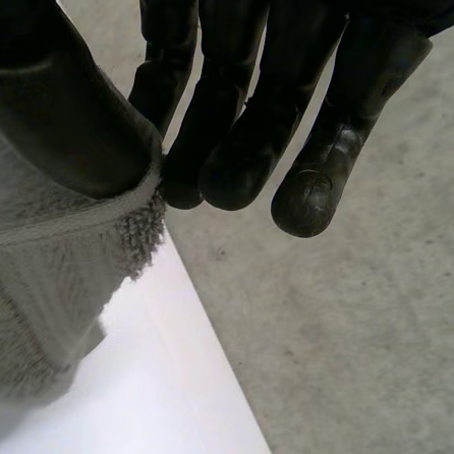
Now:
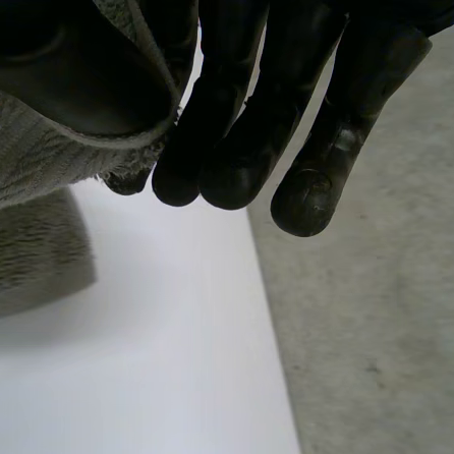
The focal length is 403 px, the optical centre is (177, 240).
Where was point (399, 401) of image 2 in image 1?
[309, 370]
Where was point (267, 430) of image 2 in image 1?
[226, 413]
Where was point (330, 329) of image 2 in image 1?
[256, 331]
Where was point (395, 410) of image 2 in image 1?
[308, 376]
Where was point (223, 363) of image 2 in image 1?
[185, 378]
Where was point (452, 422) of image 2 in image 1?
[341, 375]
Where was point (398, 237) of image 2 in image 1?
[284, 260]
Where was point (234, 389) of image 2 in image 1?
[196, 393]
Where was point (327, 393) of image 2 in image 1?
[264, 376]
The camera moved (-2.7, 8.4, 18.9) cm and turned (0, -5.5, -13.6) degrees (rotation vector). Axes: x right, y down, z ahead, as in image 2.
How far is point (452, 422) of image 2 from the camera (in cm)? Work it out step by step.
Match in image 1: (341, 375)
Lens distortion: small
Corrected for the turn = (341, 375) rotated by (0, 5.5, 13.6) degrees = (349, 421)
Shift in x = 349 - 452 = -103 px
Pixels from centre = 349 - 177 = 172 px
Depth = (focal length · move right - pixels from centre · move ahead) / shift = (403 · (-2.7) - 172 · 18.9) / (-103) = (-1088.1 - 3250.8) / (-103) = -4338.9 / (-103) = 42.1 cm
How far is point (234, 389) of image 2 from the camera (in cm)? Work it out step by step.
Match in image 1: (196, 393)
Lens distortion: small
Corrected for the turn = (196, 393) rotated by (0, 5.5, 13.6) degrees = (198, 398)
Shift in x = 198 - 234 = -36 px
Pixels from centre = 198 - 177 = 21 px
Depth = (focal length · move right - pixels from centre · move ahead) / shift = (403 · (-2.7) - 21 · 18.9) / (-36) = (-1088.1 - 396.9) / (-36) = -1485 / (-36) = 41.2 cm
